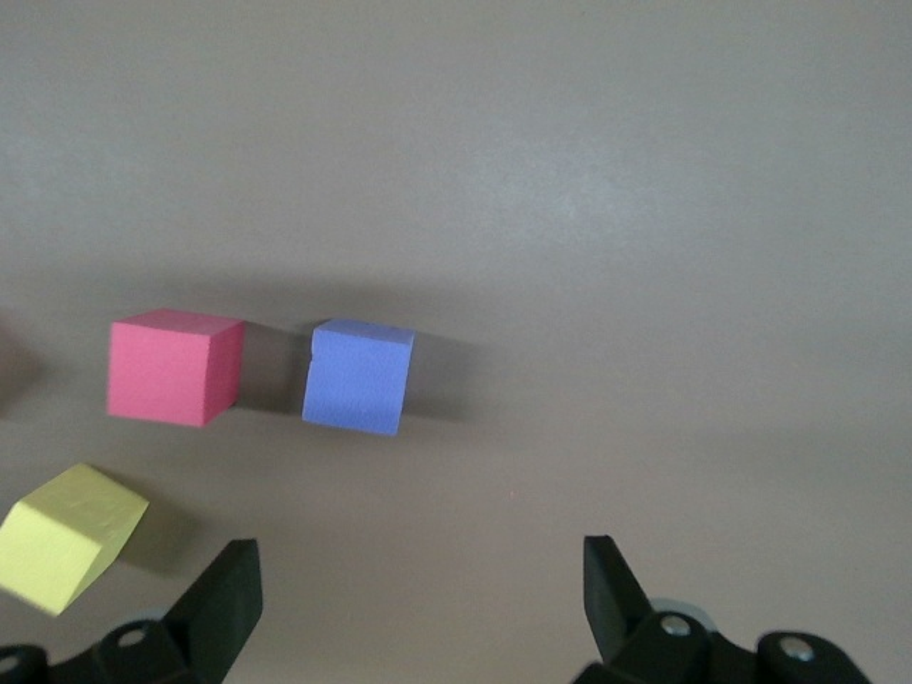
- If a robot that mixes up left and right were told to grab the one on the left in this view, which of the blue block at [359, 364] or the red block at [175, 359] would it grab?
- the blue block
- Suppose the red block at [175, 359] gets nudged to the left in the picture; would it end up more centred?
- no
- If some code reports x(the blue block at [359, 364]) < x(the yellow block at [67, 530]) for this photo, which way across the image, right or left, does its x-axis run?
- left
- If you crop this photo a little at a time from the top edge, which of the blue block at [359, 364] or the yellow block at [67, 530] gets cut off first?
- the blue block
